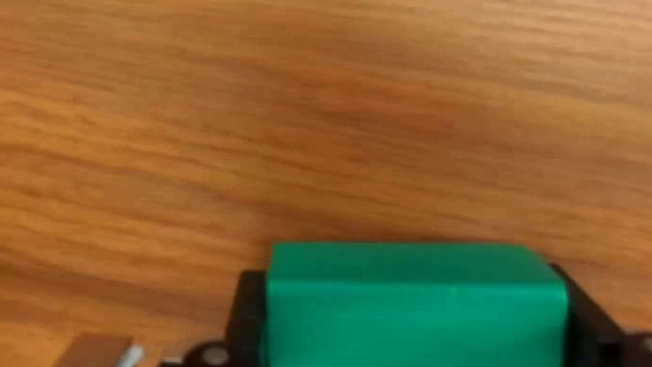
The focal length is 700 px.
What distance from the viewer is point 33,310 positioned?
18.8 cm

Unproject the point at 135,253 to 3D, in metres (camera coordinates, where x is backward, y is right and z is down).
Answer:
(-0.185, -0.052, 0.019)

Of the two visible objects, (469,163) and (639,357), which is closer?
(639,357)

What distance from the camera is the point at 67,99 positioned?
0.179m

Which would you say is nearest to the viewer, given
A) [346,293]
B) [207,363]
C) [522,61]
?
[207,363]

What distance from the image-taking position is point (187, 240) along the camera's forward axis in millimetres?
184

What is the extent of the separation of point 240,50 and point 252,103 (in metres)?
0.013

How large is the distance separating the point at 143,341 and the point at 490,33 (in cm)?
12.1

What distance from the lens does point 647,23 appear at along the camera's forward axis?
0.174 m

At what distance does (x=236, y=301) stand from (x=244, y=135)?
56 millimetres

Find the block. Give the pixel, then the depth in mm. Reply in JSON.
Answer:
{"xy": [414, 345], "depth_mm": 152}

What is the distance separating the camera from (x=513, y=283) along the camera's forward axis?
153 millimetres

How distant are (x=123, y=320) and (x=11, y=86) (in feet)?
0.225

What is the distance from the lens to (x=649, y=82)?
0.176 meters

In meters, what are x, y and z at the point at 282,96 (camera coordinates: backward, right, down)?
(-0.178, -0.011, -0.022)

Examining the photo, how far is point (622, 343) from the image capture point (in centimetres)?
13.1

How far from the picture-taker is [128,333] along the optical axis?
0.618 ft

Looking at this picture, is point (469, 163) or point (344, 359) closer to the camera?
point (344, 359)
